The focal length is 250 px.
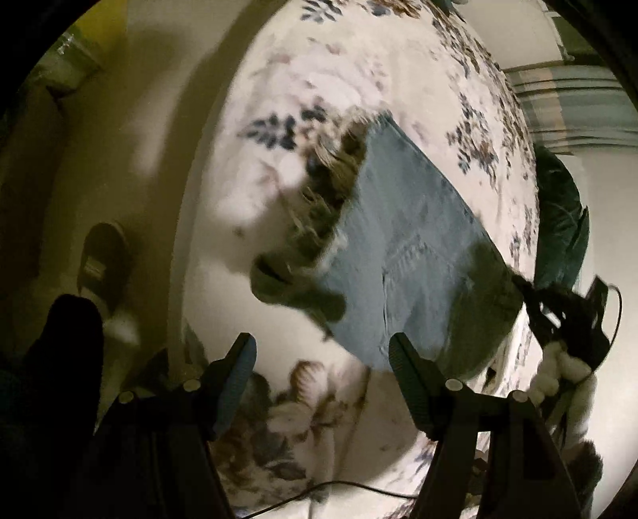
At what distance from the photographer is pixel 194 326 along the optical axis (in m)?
0.164

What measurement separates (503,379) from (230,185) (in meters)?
0.564

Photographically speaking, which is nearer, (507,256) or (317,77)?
(317,77)

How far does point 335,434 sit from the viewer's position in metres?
0.222

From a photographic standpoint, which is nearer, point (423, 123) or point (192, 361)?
point (192, 361)

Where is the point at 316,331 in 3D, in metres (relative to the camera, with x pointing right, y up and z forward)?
(-0.003, -0.051, 0.199)

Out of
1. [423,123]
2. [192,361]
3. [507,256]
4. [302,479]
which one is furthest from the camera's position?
[507,256]

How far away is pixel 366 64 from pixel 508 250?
45.9cm

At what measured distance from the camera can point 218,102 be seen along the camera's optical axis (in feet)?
0.573

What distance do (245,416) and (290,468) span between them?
9.6 centimetres

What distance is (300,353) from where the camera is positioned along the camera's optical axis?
0.192 meters

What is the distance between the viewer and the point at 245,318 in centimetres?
16.9

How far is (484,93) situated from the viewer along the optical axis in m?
0.381

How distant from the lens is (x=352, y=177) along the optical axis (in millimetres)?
198

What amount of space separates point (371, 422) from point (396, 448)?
0.069 m

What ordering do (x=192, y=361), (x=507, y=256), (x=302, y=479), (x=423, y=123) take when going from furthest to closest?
(x=507, y=256) > (x=423, y=123) > (x=302, y=479) > (x=192, y=361)

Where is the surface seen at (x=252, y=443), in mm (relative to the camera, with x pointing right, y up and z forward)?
(-61, -153, 172)

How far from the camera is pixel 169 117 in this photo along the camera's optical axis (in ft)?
1.428

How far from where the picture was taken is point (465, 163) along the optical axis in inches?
11.13

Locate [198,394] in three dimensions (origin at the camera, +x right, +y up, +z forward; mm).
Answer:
(-43, -44, 71)

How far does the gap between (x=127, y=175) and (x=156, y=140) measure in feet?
0.365

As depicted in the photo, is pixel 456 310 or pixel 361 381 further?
pixel 456 310

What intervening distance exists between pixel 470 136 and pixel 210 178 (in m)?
0.385
